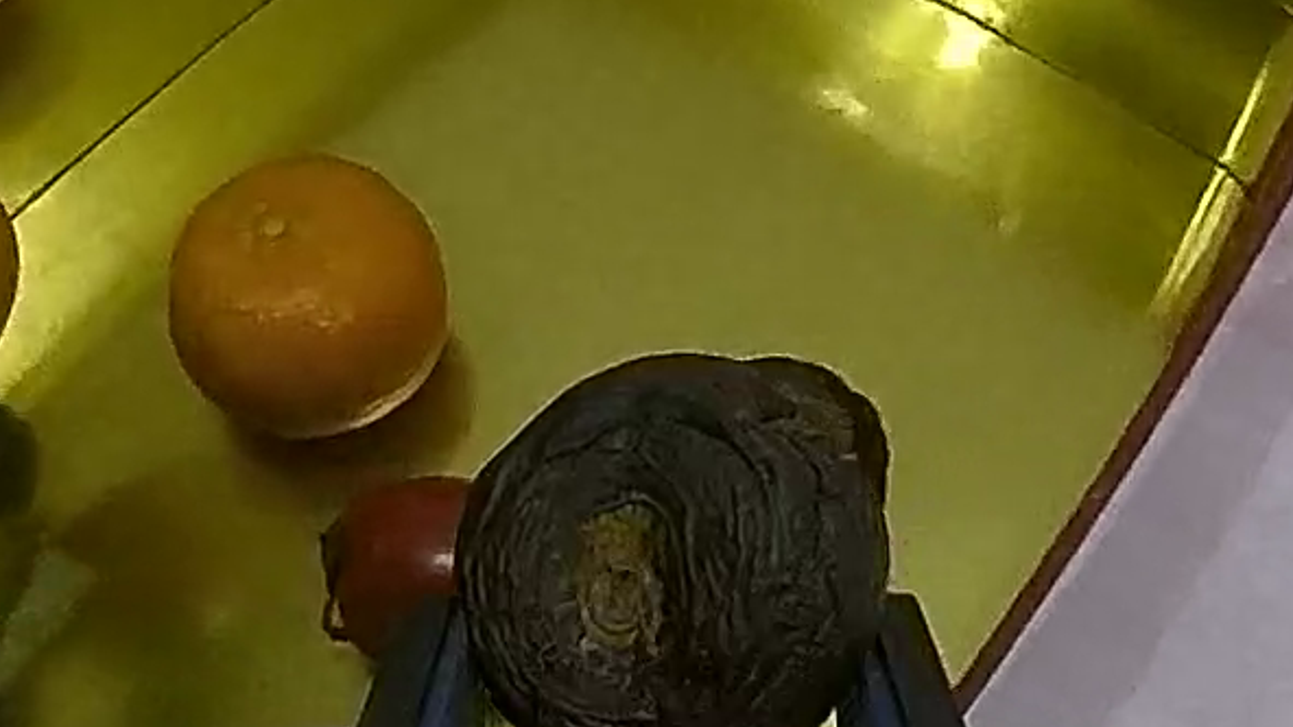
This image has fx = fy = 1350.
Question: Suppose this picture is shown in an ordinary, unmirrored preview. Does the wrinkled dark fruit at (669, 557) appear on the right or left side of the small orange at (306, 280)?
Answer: right

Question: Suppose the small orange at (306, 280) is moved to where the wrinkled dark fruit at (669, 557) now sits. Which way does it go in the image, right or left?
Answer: right

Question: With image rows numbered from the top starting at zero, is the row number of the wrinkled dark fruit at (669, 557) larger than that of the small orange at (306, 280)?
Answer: yes

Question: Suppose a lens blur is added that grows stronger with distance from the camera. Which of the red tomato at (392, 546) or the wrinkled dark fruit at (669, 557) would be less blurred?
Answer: the wrinkled dark fruit

